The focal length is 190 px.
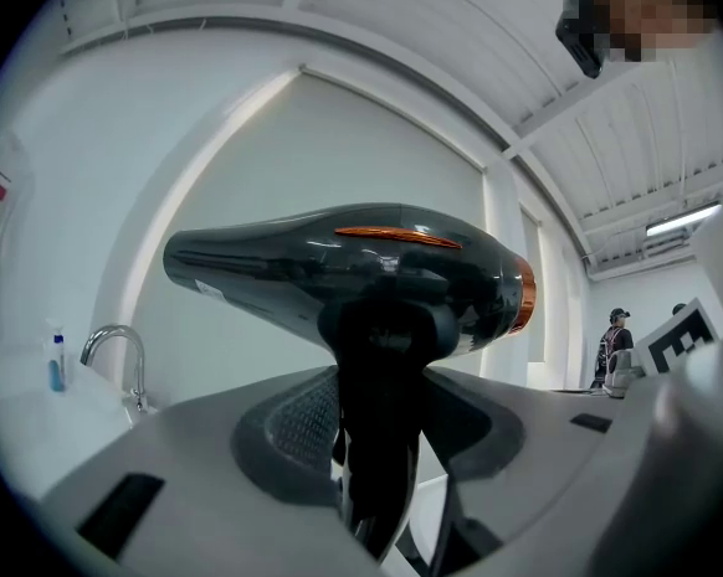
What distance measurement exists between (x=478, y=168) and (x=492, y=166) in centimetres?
12.0

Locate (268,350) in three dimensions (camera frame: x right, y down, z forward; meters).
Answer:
(-0.282, 0.191, 0.536)

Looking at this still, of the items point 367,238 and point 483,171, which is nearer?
point 367,238

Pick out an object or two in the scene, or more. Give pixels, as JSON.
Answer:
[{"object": "small bottle", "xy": [57, 364]}]

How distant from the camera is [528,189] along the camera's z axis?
1146 millimetres

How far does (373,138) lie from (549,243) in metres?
1.990

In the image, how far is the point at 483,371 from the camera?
33.69 inches

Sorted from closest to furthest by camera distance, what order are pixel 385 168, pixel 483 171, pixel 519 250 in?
pixel 385 168 → pixel 519 250 → pixel 483 171

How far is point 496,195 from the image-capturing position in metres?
1.039

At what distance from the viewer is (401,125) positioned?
89.0cm

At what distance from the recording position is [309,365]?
0.573 m

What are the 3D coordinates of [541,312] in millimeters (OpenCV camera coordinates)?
(1596, 238, 1264)

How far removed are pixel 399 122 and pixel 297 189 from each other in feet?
2.739

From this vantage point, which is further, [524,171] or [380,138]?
[524,171]

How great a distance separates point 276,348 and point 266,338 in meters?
0.043

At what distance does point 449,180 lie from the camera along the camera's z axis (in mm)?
960

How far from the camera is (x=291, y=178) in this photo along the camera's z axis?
2.045ft

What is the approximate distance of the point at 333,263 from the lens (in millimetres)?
70
